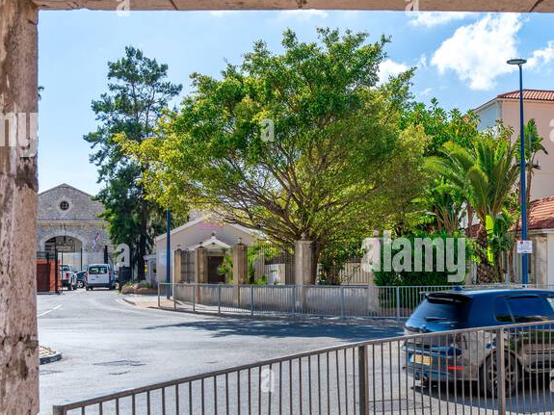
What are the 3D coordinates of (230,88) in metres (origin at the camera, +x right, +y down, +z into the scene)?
(-1.45, -4.04, 26.37)

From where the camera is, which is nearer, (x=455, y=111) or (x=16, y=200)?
(x=16, y=200)

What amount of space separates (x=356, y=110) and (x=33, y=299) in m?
23.3

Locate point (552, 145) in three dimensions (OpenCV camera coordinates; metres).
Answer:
(15.69, -3.64, 39.89)

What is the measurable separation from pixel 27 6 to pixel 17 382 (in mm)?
1305

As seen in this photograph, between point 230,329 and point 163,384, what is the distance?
18511 millimetres

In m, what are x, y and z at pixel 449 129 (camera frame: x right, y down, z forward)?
(7.82, -3.56, 32.50)

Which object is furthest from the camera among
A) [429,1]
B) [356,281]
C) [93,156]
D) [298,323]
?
[93,156]

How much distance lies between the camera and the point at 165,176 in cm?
2718

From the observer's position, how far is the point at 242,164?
26706 millimetres

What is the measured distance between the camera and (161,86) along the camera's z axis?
199ft

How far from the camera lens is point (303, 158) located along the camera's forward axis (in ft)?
86.0

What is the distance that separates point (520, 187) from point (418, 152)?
4.10m

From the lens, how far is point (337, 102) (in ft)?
82.1

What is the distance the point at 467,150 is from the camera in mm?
26978

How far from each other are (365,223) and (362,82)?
5.09m

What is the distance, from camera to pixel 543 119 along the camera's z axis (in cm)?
4017

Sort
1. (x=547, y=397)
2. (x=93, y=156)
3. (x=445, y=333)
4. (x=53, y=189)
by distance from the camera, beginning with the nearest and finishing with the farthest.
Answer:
(x=445, y=333), (x=547, y=397), (x=93, y=156), (x=53, y=189)

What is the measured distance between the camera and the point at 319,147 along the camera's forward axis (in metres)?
25.7

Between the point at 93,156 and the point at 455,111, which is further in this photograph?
the point at 93,156

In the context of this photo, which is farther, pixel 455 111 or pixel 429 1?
pixel 455 111

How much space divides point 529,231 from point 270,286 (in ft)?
34.3

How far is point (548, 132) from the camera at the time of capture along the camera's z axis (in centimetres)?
4006
